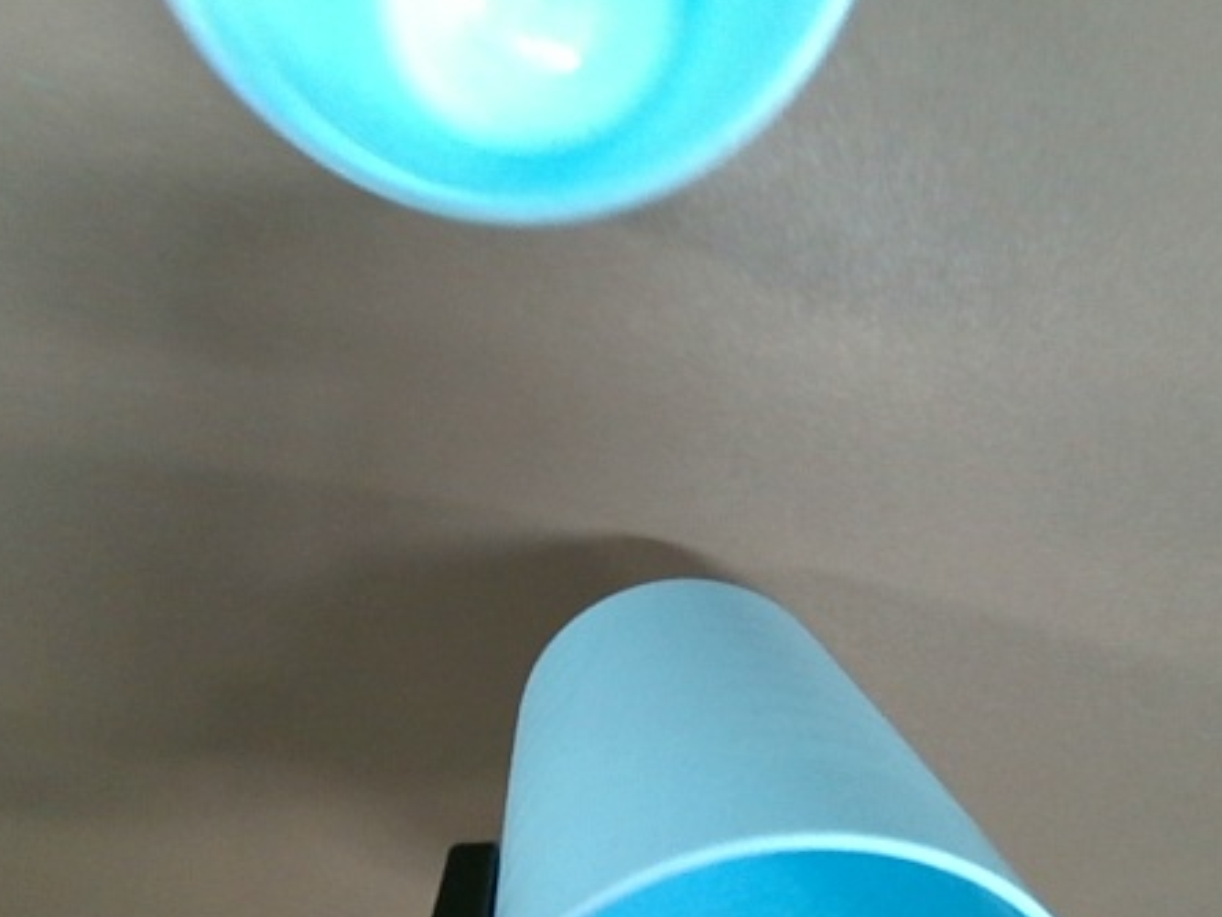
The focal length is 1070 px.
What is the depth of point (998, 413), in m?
0.206
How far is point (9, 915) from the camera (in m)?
0.230
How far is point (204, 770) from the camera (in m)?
0.223
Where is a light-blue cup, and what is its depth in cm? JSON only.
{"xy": [498, 34], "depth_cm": 18.5}
